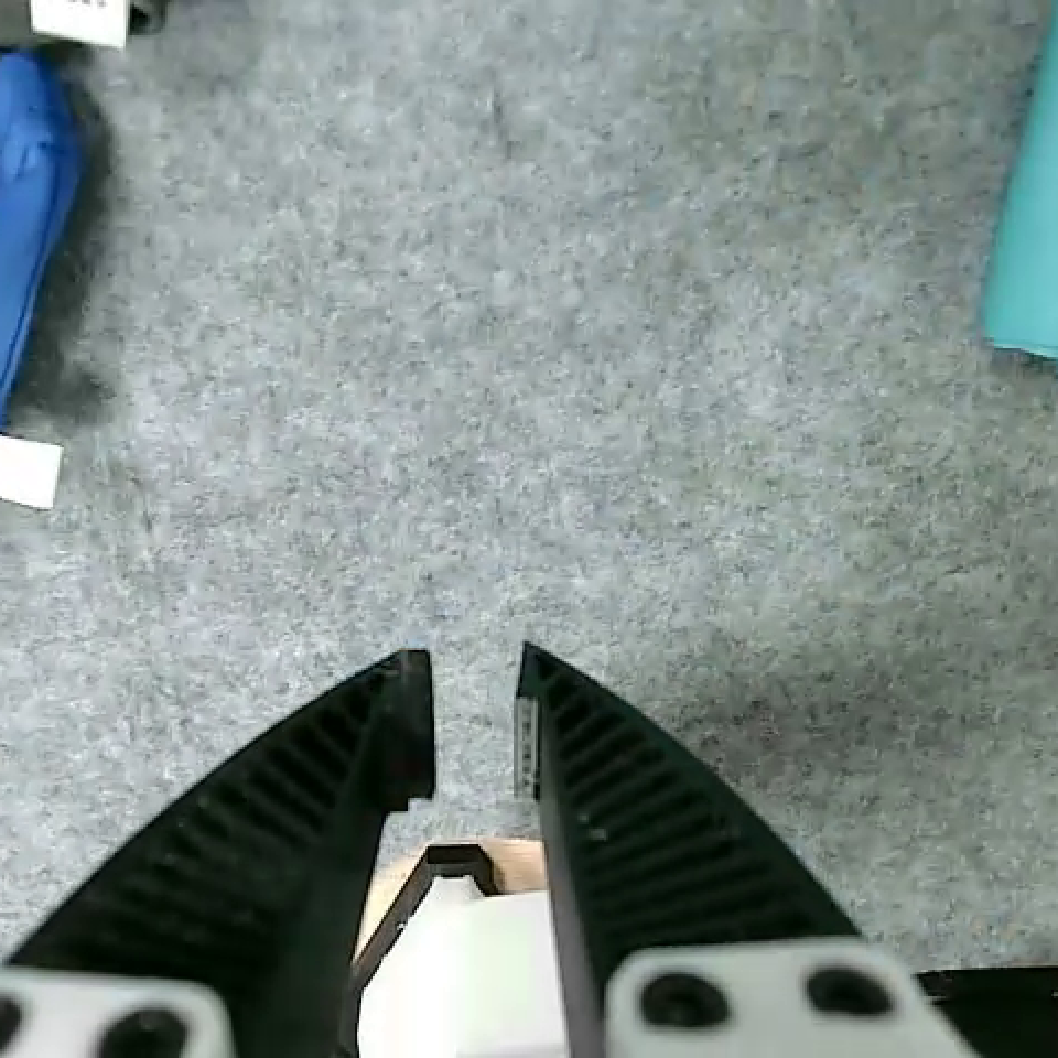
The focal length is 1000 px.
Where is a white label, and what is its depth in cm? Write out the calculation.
Position in the image: (9, 472)
Endpoints: (2, 499), (15, 436)
Span in the image = sqrt((15 - 2)^2 + (499 - 436)^2) = 64 px
Physical span ≈ 1.3 cm
Distance from the camera = focal length * physical span / span in the image = 1000 * 1.3 / 64 = 20.3 cm
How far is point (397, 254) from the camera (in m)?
0.201
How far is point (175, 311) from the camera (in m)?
0.207
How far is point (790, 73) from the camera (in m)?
0.187
